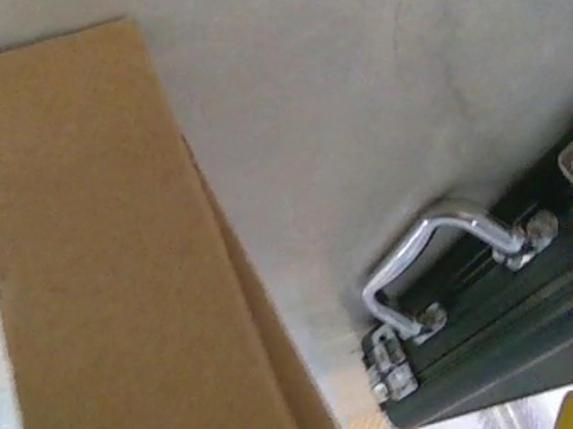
As seen from the camera, a string stretched from the gripper to the metal handle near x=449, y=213 would run in which direction, right or left? Return JSON. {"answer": "right"}
To tow the metal handle closer to the centre of the photo, which side of it should the rope be tied to, right or left? Return JSON. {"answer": "left"}
